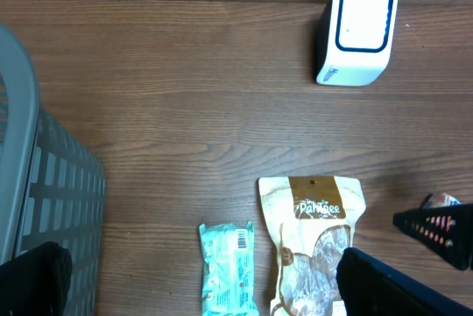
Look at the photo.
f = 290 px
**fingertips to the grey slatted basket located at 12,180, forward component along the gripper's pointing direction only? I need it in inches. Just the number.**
1.7

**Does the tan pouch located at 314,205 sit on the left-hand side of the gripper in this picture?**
no

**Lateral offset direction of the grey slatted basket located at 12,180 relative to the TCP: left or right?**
left

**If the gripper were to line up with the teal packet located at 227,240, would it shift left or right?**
right

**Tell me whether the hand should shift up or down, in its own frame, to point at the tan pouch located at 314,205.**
down

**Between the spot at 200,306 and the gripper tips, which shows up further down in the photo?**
the spot at 200,306

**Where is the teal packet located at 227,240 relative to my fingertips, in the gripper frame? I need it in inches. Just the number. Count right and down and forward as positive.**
[1.4, 8.0, 9.3]

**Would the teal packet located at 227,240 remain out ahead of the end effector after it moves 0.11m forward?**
yes

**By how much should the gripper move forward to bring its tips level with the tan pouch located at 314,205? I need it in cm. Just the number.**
25.2

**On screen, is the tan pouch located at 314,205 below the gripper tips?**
no

